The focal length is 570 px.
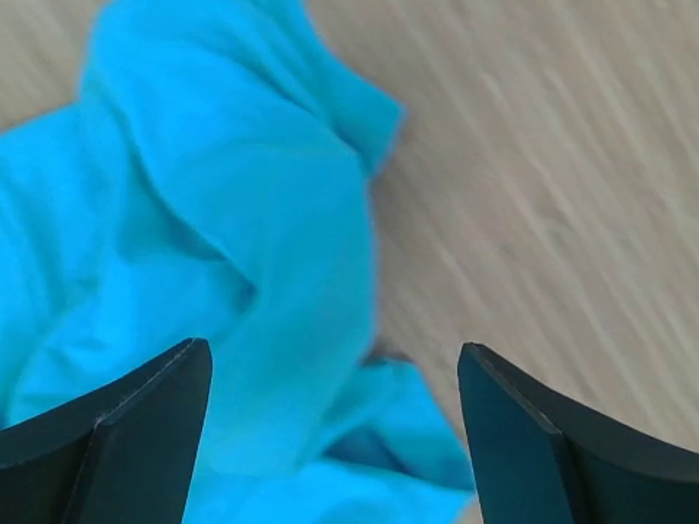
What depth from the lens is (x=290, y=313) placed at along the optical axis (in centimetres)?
22.3

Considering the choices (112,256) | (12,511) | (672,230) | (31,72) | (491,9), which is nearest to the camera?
(12,511)

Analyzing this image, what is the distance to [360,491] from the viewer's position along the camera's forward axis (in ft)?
0.803

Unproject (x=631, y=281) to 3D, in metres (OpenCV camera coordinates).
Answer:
(0.138, 0.010, 0.280)

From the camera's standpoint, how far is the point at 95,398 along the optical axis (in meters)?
0.099

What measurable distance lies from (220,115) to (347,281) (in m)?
0.082

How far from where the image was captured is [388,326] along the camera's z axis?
0.266 metres

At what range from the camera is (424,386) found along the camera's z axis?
0.886 feet

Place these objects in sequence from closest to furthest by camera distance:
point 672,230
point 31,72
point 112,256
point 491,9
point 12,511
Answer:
point 12,511
point 112,256
point 31,72
point 491,9
point 672,230

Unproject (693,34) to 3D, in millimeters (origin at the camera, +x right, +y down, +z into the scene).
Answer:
(162, -107, 272)

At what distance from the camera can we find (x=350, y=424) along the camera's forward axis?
252 mm

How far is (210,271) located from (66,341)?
6.0 cm

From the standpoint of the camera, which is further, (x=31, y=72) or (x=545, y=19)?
(x=545, y=19)

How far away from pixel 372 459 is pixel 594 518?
20.1 cm

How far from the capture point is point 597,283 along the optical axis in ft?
0.911

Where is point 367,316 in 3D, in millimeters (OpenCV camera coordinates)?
(7, 22, 231)

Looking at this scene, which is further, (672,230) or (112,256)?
(672,230)

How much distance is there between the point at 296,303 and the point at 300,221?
3.2 cm

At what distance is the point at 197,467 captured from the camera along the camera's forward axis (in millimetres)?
232

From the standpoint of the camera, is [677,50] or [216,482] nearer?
[216,482]

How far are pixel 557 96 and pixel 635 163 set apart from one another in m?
0.051

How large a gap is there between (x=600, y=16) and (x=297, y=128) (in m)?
0.152

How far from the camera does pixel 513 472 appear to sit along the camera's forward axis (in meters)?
0.103
